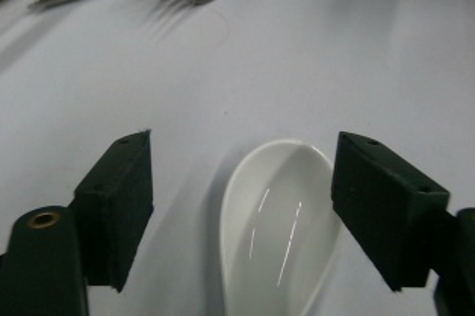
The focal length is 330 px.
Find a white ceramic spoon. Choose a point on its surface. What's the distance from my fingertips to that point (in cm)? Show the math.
Where the fingertips would meet: pixel (242, 156), depth ≈ 11.4 cm
White ceramic spoon: pixel (280, 224), depth ≈ 12.8 cm
Forward = object depth - fingertip depth = 12.8 - 11.4 = 1.4 cm
Right of the fingertips ≈ 1.6 cm
Down from the fingertips ≈ 2.7 cm
Distance = √(forward² + right² + down²) = √(1.4² + 1.6² + 2.7²) = 3.4 cm
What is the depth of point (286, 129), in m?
0.154
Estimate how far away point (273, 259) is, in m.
0.120
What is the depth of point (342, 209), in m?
0.093
